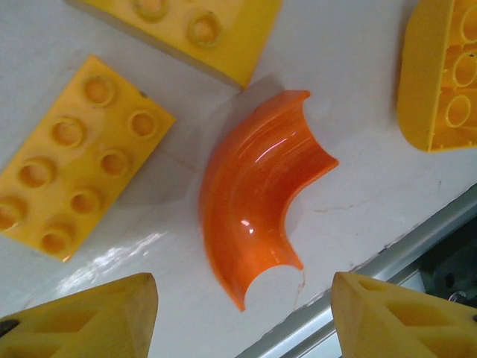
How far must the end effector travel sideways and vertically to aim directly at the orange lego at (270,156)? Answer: right by 0.010 metres, up by 0.031 metres
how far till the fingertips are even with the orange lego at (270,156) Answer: 0.035 metres
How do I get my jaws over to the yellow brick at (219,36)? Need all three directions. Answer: left by 0.007 metres, up by 0.072 metres, forward by 0.025 metres
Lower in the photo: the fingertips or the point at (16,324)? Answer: the point at (16,324)
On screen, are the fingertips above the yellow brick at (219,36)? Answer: no
